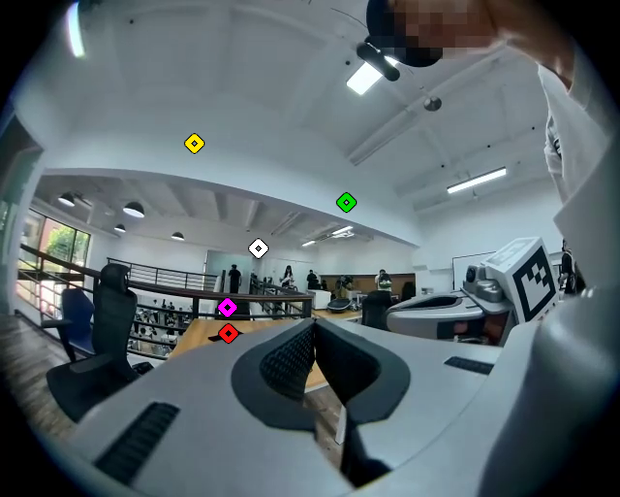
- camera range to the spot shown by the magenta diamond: 5.34 m
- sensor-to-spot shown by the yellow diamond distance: 1.27 m
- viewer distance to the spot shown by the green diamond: 2.30 m
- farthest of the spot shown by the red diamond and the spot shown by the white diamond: The spot shown by the white diamond
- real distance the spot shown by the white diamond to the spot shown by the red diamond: 5.70 m
